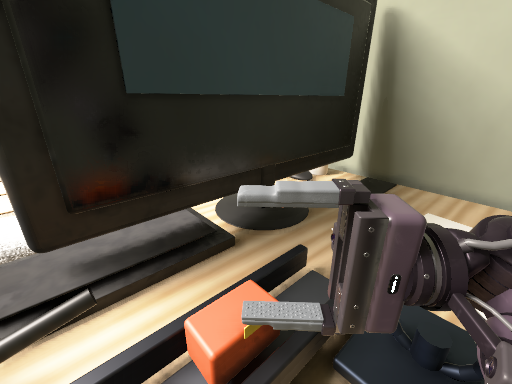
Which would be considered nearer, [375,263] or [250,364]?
[375,263]

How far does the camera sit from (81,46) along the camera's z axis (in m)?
0.348

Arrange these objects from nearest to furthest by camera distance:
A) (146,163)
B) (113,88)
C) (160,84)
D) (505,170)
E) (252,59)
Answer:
(113,88), (160,84), (146,163), (252,59), (505,170)

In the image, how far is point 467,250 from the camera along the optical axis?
0.175 m

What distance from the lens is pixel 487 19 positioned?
0.718m

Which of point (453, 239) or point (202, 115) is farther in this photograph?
point (202, 115)

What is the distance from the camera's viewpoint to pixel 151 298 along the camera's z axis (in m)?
0.419

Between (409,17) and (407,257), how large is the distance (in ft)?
3.410

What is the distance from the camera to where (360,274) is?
0.595 feet

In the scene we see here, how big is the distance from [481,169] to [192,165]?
0.935 m

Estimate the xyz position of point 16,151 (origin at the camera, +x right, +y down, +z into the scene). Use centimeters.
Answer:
(-33.4, -5.6, 33.8)

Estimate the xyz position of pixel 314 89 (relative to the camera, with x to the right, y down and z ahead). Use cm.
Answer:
(17.4, -30.4, 71.9)

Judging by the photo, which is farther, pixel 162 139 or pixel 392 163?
pixel 392 163

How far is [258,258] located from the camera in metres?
0.525

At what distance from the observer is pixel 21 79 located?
0.322m

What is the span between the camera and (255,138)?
0.623m

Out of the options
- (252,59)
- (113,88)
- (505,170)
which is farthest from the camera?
(505,170)

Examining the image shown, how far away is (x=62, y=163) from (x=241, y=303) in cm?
34.0

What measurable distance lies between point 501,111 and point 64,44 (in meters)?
1.097

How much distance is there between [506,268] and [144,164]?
0.489m

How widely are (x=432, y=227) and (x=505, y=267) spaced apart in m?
0.049

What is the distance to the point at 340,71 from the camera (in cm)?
78.3

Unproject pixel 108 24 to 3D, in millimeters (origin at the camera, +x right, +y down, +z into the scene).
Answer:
(-220, -250, 361)
